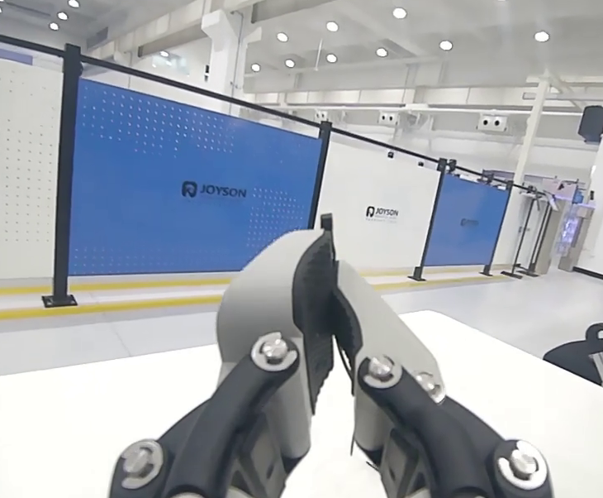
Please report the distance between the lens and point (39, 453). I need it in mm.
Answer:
321 mm
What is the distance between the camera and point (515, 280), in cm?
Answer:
434.3 cm
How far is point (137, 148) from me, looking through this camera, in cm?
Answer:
194.5 cm
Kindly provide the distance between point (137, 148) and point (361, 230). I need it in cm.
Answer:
169.4 cm
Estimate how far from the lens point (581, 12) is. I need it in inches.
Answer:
236.5 in
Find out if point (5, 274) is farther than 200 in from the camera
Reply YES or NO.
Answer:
NO
